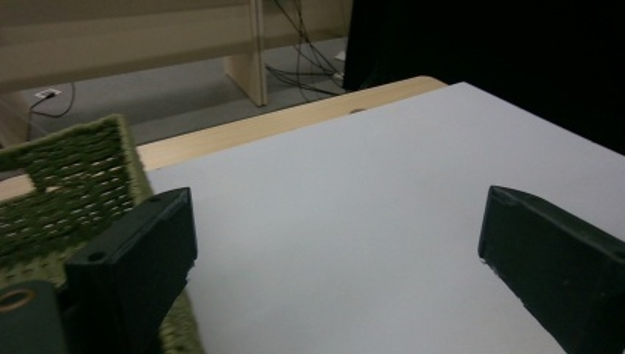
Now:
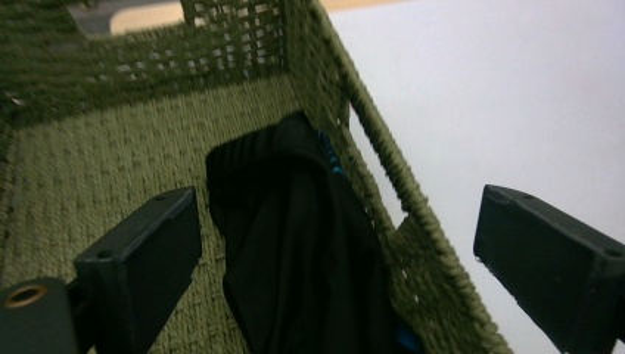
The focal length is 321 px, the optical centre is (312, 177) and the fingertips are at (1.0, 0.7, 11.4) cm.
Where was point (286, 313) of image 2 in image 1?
out of view
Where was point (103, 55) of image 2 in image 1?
out of view
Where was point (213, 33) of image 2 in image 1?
[68, 196]
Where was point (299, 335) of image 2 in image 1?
out of view
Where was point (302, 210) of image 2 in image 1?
out of view
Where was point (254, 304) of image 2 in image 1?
out of view
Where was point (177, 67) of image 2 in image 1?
[33, 231]
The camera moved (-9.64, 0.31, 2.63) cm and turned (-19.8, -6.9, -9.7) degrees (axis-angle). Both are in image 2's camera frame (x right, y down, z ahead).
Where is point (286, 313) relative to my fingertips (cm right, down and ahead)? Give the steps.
In image 1: out of view, so can't triangulate
Estimated depth ≈ 17.0 cm
Right of the camera = (x − centre x) × depth / focal length = (286 − 312) × 17.0 / 321 = -1.4 cm
Down from the camera = (y − centre y) × depth / focal length = (313 − 177) × 17.0 / 321 = 7.2 cm
From the fingertips = (right, down, depth) − fingertips = (-1.4, 7.2, 17.0) − (1.0, 0.7, 11.4) = (-2.4, 6.5, 5.6) cm
Between the fingers? no
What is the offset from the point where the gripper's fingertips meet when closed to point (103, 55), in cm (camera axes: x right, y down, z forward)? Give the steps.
In image 1: out of view, so can't triangulate
Estimated depth ≈ 26.5 cm
Right of the camera ≈ -17.4 cm
Down from the camera ≈ -10.2 cm
From the fingertips = (right, down, depth) − fingertips = (-17.4, -10.2, 26.5) − (1.0, 0.7, 11.4) = (-18.4, -10.9, 15.1) cm
Between the fingers? no
